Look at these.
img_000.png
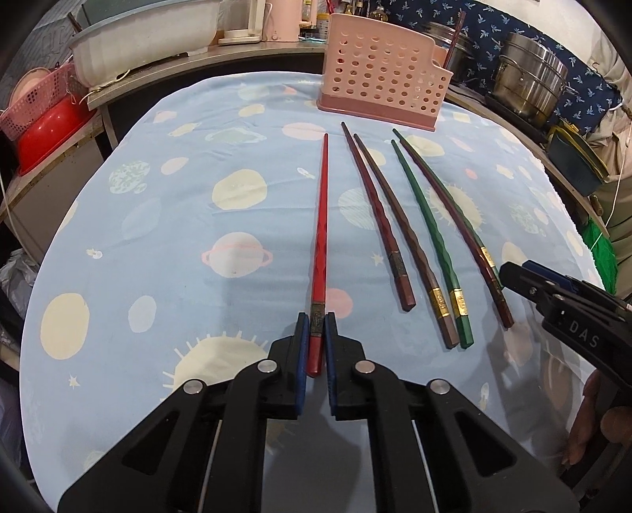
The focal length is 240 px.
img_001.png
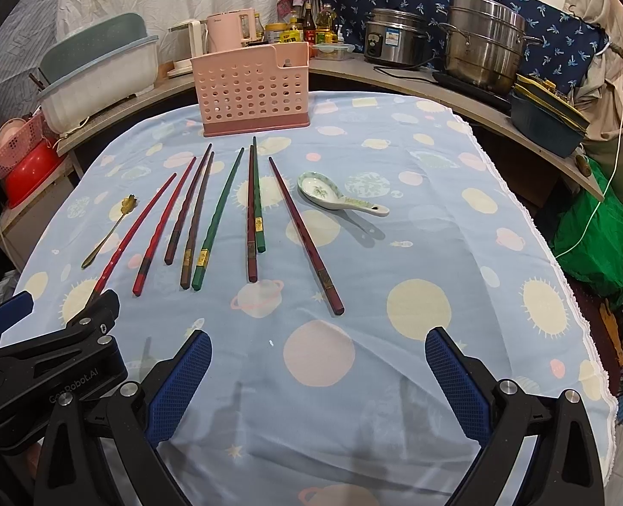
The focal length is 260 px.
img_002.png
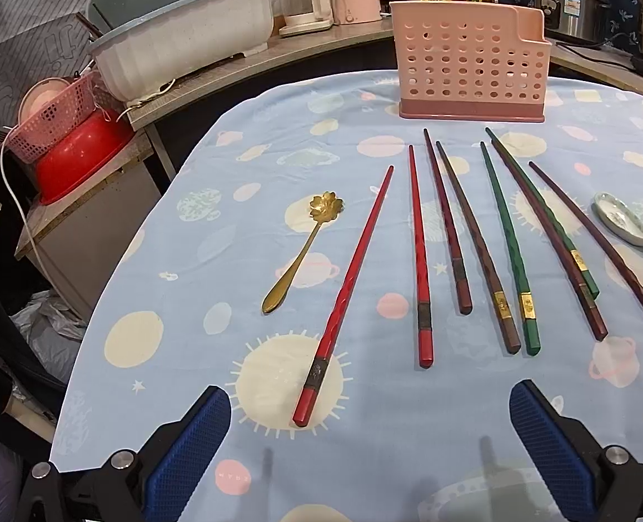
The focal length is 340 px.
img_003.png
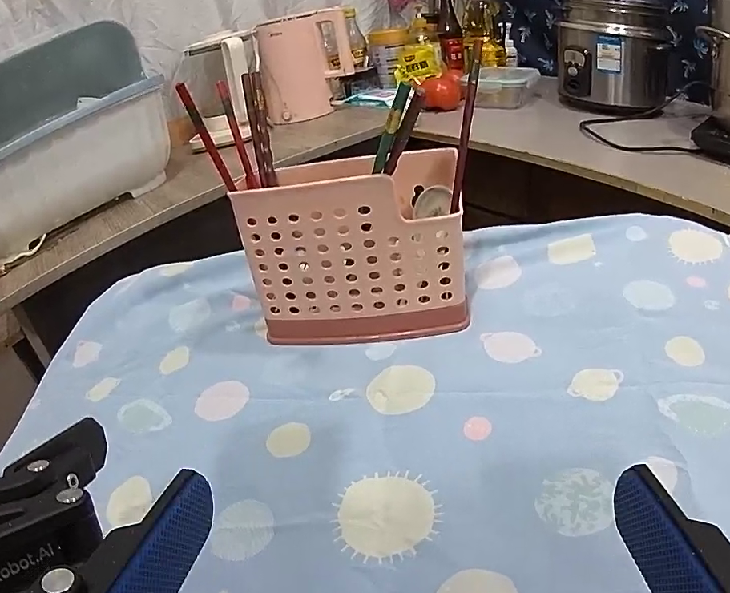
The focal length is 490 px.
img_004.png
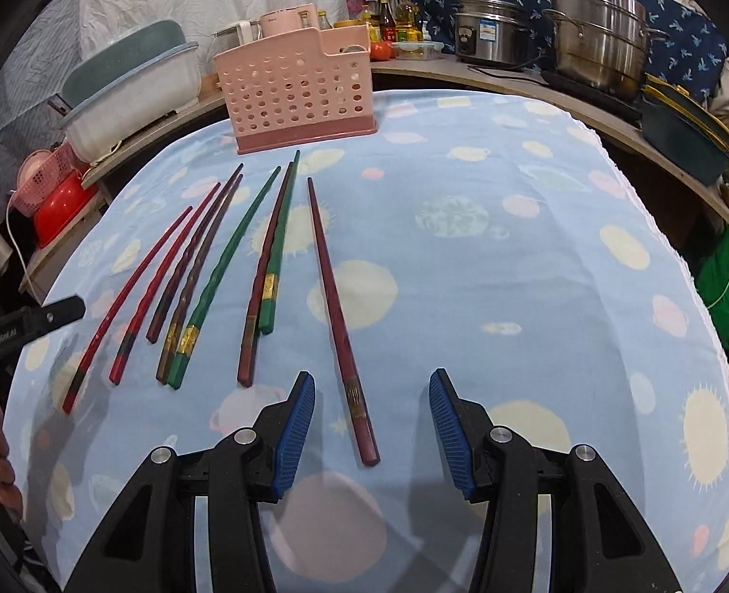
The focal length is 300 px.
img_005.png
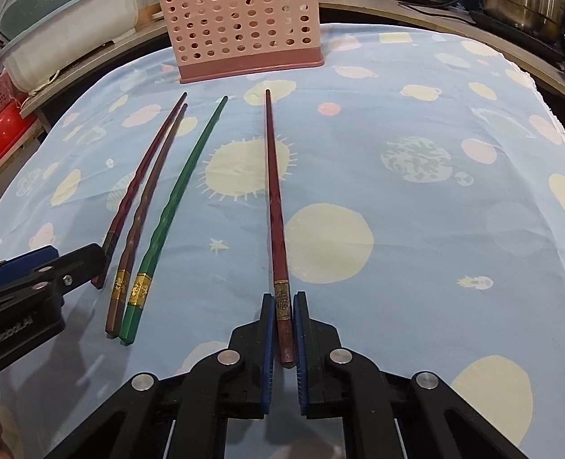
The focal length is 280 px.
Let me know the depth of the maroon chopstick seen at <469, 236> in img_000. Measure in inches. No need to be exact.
7 in
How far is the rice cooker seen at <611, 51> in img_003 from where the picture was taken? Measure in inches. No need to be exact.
31 in
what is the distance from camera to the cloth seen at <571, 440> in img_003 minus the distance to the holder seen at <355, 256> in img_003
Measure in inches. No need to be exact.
-4 in
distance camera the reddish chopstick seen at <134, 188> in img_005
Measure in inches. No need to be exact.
8 in
